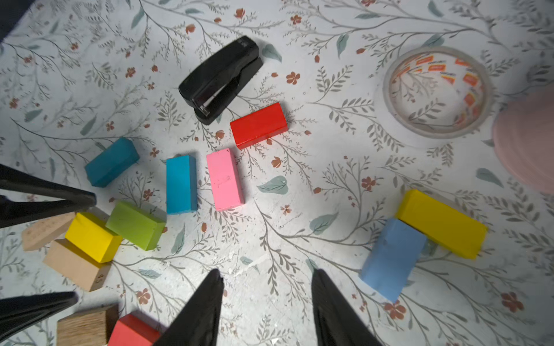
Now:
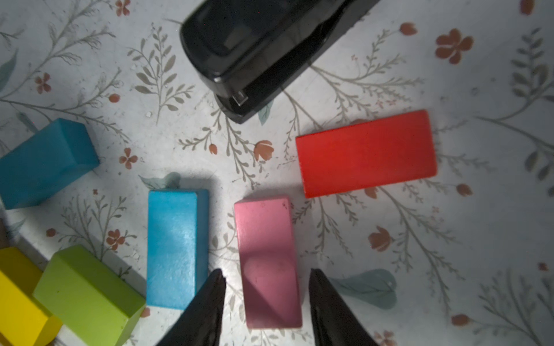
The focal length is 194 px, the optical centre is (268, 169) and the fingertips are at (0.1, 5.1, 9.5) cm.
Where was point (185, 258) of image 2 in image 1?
[185, 188]
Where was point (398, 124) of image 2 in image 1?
[269, 109]
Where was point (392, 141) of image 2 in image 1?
[267, 116]
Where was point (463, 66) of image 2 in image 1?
[298, 84]
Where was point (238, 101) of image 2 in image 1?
[205, 114]
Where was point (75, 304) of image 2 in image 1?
[129, 224]
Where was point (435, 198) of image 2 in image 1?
[296, 138]
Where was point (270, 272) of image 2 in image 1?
[224, 181]
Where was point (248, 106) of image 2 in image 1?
[210, 115]
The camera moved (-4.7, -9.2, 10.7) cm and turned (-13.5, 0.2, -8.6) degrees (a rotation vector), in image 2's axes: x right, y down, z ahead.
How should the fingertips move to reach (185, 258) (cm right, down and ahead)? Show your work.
In image 1: (185, 188)
Lens distortion: small
With the camera's turn undone = (185, 188) rotated by (13.5, -0.2, 8.6) degrees = (185, 129)
Shift in y = 129 - 258 = -129 px
Pixels from centre = 129 - 169 = -40 px
Depth = (focal length * move down - pixels from centre * move ahead) / shift = (194 * (-9.2) - (-40) * 10.7) / (-129) = (-1784.8 - (-428)) / (-129) = -1356.8 / (-129) = 10.5 cm
Right of the camera ~ -4.5 cm
Down from the camera ~ 4.5 cm
From the fingertips = (right, down, depth) - fingertips = (-4.5, 4.5, 10.5) - (0.1, 5.1, 9.5) = (-4.6, -0.6, 1.0) cm
Between the fingers? maybe
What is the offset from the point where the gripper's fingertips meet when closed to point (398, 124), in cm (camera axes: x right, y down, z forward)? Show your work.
In image 1: (269, 109)
Lens distortion: small
With the camera's turn undone = (269, 109) rotated by (13.5, -0.2, 8.6) degrees = (282, 55)
Shift in x = 282 - 398 = -116 px
Pixels from centre = 282 - 268 = 14 px
Depth = (focal length * move right - pixels from centre * move ahead) / shift = (194 * (-4.7) - 14 * 10.7) / (-116) = (-911.8 - 149.8) / (-116) = -1061.6 / (-116) = 9.2 cm
Right of the camera = (x - centre x) * depth / focal length = (398 - 268) * 9.2 / 194 = 6.2 cm
Down from the camera = (y - centre y) * depth / focal length = (124 - 169) * 9.2 / 194 = -2.1 cm
From the fingertips = (right, down, depth) - fingertips = (6.2, -2.1, 9.2) - (0.1, 5.1, 9.5) = (6.1, -7.2, -0.3) cm
Between the fingers? no
